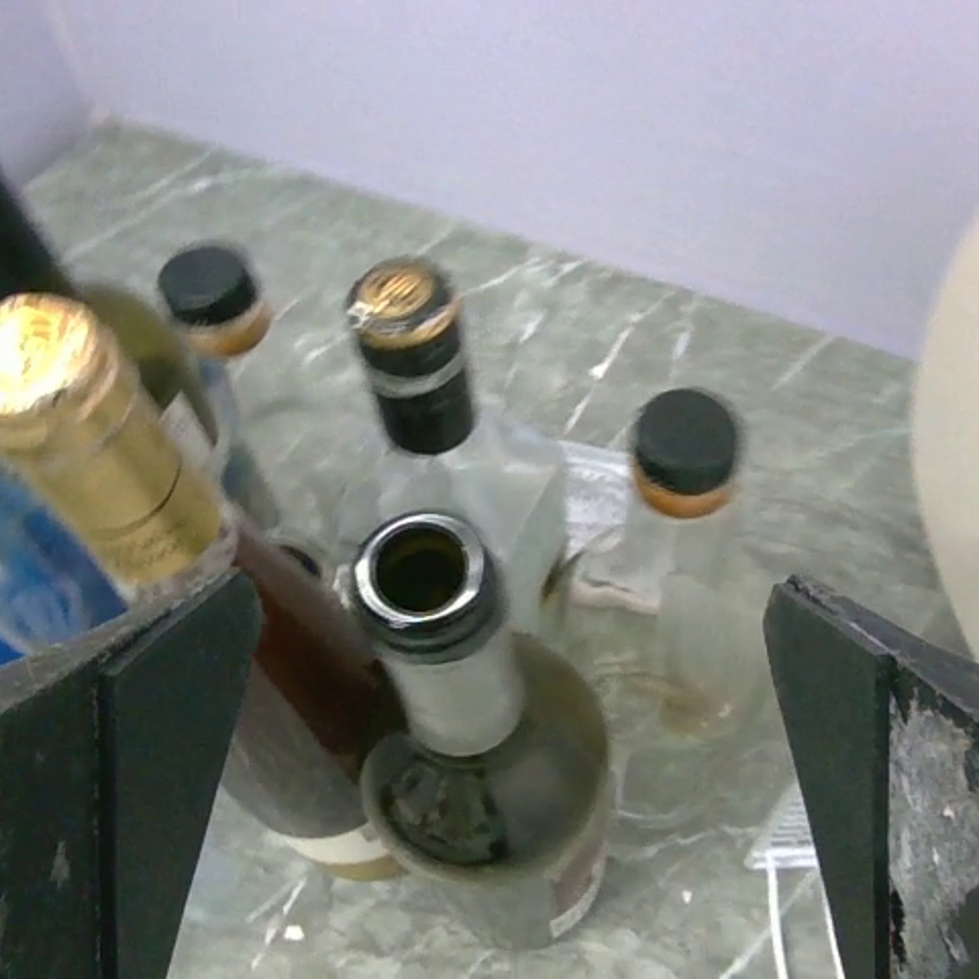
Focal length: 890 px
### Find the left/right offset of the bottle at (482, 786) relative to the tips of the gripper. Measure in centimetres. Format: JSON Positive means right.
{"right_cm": -1.0}

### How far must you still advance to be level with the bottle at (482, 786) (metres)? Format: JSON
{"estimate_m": 0.006}

